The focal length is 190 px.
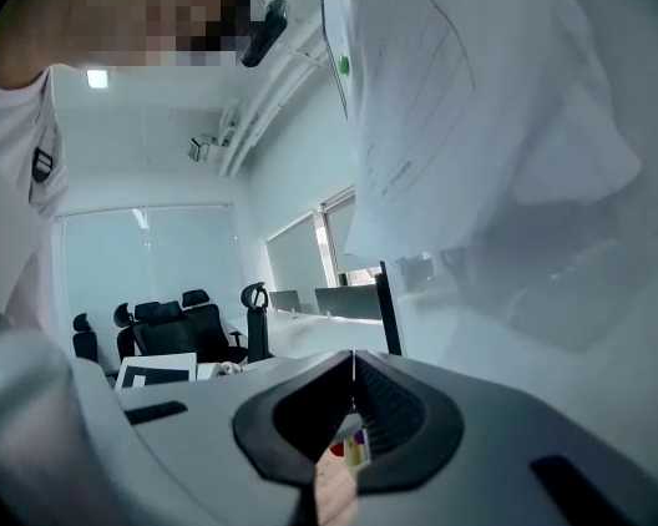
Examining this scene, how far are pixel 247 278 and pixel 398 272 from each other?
8.363 feet

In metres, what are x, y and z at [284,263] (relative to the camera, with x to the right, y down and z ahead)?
(-0.545, 0.007, 2.304)

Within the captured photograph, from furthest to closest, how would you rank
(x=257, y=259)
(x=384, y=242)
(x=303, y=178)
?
(x=257, y=259) > (x=303, y=178) > (x=384, y=242)

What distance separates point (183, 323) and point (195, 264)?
0.91m

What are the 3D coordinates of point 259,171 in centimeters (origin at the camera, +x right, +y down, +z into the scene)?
(-92.8, -119.9, 230.4)

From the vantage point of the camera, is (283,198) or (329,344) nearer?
(329,344)

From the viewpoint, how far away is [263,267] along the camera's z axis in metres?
2.60

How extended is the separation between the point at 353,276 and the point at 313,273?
495mm

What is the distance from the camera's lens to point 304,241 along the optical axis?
194.9 centimetres

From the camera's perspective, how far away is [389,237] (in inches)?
3.87

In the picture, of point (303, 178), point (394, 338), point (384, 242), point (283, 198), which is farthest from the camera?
point (283, 198)

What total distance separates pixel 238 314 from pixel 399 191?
263.8 cm

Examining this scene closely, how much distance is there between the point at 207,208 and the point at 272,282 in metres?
1.32

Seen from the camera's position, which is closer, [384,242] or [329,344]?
[384,242]

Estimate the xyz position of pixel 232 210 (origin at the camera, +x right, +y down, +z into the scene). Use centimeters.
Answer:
(-133.3, -72.0, 243.0)

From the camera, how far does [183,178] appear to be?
205.4cm

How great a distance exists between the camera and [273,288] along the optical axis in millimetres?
2637

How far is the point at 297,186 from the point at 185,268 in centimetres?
163.4

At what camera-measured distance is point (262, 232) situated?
246.9 centimetres

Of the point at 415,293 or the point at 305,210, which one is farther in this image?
the point at 305,210

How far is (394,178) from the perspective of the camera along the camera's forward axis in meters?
0.09

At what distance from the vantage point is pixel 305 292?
208.2 cm

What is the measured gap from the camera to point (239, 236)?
96.83 inches
